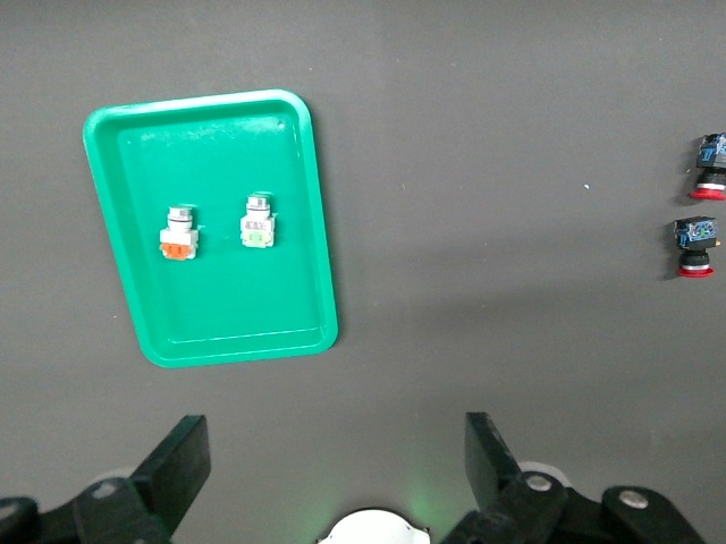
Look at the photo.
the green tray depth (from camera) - 59 cm
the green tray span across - 26 cm
